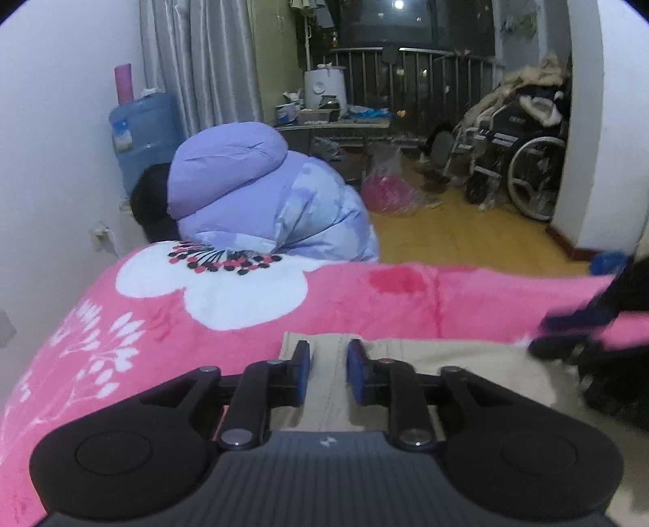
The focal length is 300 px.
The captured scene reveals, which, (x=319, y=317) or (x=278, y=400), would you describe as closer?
(x=278, y=400)

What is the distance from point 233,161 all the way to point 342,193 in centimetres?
23.3

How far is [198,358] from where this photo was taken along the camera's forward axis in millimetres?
178

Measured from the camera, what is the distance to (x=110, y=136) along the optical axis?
0.813 m

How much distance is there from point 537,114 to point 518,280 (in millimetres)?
1478

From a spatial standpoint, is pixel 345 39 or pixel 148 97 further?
pixel 345 39

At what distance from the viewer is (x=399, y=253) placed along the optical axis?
1.233 metres

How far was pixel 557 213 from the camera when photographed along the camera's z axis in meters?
1.197

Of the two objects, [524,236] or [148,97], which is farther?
[524,236]

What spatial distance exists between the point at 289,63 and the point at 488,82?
1.781 meters

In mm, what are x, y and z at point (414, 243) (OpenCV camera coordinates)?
(380, -133, 1285)

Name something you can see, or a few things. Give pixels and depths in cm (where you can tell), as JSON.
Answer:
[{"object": "beige garment", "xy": [466, 365]}, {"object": "blue water jug", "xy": [142, 134]}, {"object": "pink plastic bag", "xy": [385, 191], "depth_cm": 149.9}, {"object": "wooden floor", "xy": [466, 231], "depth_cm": 133.7}, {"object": "lilac puffy jacket", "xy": [259, 191], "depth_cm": 50.9}, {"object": "wheelchair", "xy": [519, 162], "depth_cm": 133.4}]

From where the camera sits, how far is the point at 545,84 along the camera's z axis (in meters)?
1.000

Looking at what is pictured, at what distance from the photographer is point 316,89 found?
55.46 inches

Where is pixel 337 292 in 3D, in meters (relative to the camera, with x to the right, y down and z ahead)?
(0.007, 0.014, 0.228)

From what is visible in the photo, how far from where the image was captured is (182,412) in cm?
6.3

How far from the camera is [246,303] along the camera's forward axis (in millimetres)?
222

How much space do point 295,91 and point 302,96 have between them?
0.254 m
